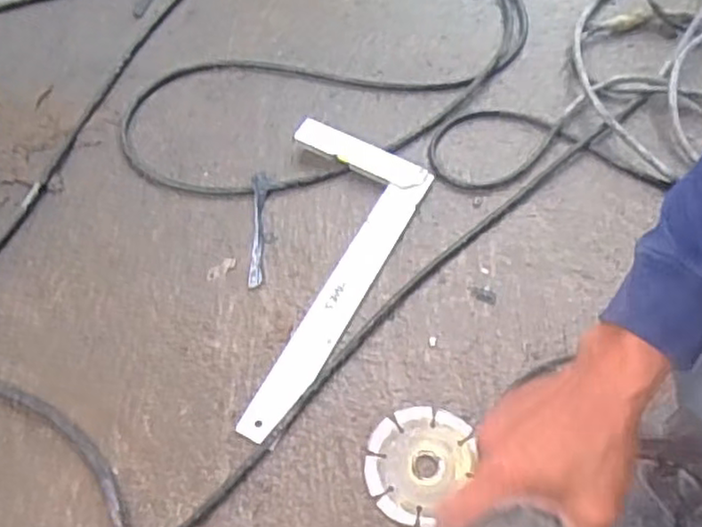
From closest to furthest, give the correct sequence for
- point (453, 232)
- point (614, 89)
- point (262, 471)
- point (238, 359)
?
1. point (262, 471)
2. point (238, 359)
3. point (453, 232)
4. point (614, 89)

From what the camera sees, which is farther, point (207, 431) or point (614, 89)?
point (614, 89)

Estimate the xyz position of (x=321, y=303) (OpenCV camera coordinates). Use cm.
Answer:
(-3.0, 4.1, 68.9)

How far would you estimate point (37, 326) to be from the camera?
688 millimetres

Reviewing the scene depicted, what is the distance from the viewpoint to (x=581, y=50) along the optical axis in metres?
0.90

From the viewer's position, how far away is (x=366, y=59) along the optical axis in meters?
0.89

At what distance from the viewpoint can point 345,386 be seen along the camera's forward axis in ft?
2.10

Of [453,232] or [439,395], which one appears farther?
[453,232]

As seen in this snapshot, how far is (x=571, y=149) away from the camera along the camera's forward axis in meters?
0.80

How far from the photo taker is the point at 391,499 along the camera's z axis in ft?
1.92

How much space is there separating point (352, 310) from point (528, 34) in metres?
0.48

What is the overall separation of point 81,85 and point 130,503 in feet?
1.82

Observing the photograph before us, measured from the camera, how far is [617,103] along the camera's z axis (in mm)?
830

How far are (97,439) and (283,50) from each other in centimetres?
55.8

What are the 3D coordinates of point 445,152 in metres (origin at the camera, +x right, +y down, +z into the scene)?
(0.111, -0.130, 0.796)

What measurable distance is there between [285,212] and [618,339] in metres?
0.43

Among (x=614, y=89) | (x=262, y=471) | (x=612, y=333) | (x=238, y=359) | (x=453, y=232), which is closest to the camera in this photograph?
(x=612, y=333)

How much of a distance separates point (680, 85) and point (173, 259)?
644 millimetres

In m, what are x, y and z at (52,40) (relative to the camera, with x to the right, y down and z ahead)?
(-0.414, -0.308, 0.925)

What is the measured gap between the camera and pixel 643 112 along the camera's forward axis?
82.7 centimetres

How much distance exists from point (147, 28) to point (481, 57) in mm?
475

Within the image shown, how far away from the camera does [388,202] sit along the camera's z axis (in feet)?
2.47

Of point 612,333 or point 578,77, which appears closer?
point 612,333
